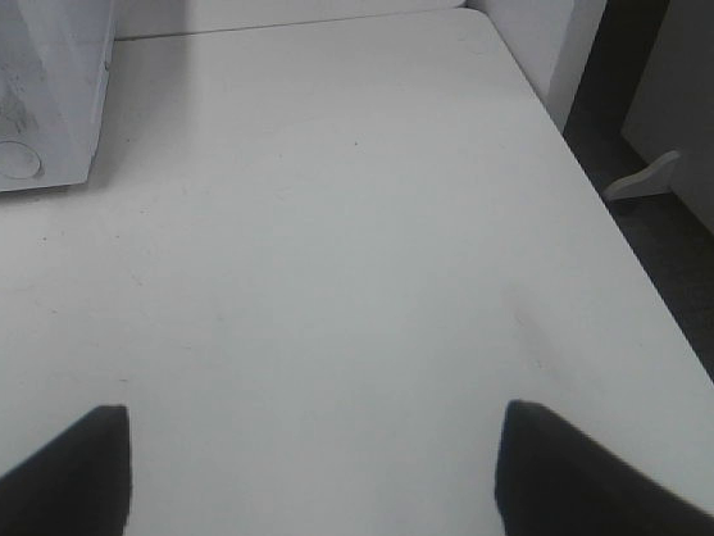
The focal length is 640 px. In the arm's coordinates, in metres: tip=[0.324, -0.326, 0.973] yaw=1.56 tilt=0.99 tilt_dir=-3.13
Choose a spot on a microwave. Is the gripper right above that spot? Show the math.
Microwave: at (21, 91)
Where the gripper would land: below the picture
Offset right in the picture: about -0.199 m
Offset up in the picture: about 0.323 m
Picture right, in the arm's axes = (cos(yaw), sin(yaw)) = (cos(1.56), sin(1.56)) = (0.011, 1.000)
Picture up, in the arm's axes = (-sin(yaw), cos(yaw)) = (-1.000, 0.011)
Move = offset right * picture right + offset up * picture up = -0.199 * (0.011, 1.000) + 0.323 * (-1.000, 0.011) = (-0.325, -0.195) m
Goal = tip + move = (0.324, -0.326) + (-0.325, -0.195) = (-0.001, -0.521) m
Length of the move = sqrt((-0.325)^2 + (-0.195)^2) = 0.379 m
Lined up (within 0.02 m)? 0.379 >= 0.02, so no
